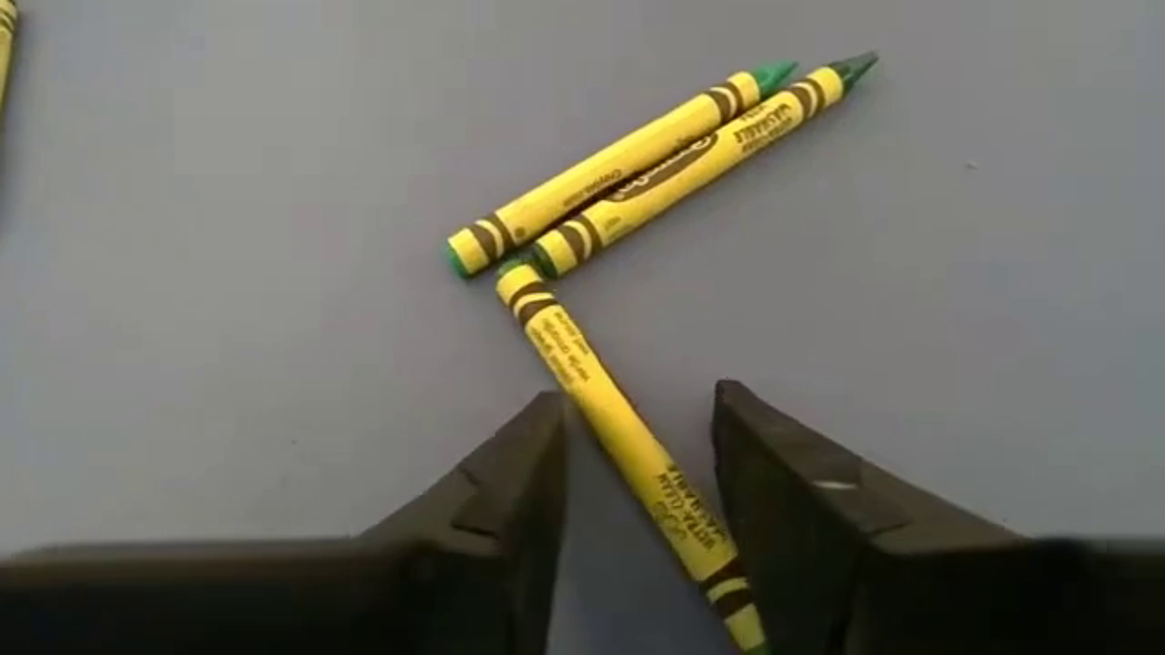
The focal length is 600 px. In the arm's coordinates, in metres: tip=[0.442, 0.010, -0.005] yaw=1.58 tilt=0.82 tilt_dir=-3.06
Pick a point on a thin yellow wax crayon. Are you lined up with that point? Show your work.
Thin yellow wax crayon: pixel (610, 428)
Going straight down, the gripper lands at: (640, 425)
Error right in the image ≈ -0.005 m
Error up in the image ≈ -0.002 m
Image right, in the arm's axes = (cos(yaw), sin(yaw)) = (cos(1.58), sin(1.58)) = (-0.009, 1.000)
Image up, in the arm's axes = (-sin(yaw), cos(yaw)) = (-1.000, -0.009)
Move = error right × image right + error up × image up = -0.005 × (-0.009, 1.000) + (-0.002) × (-1.000, -0.009) = (0.002, -0.005) m
New position = tip + move = (0.442, 0.010) + (0.002, -0.005) = (0.444, 0.005) m
Distance to move = √(0.002² + (-0.005)²) = 0.005 m
Lined up (within 0.02 m)? 0.005 < 0.02, so yes
